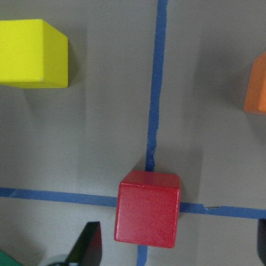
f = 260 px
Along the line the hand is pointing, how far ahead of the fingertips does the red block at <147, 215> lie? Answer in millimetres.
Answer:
43 mm
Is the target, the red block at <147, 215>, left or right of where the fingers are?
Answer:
Left
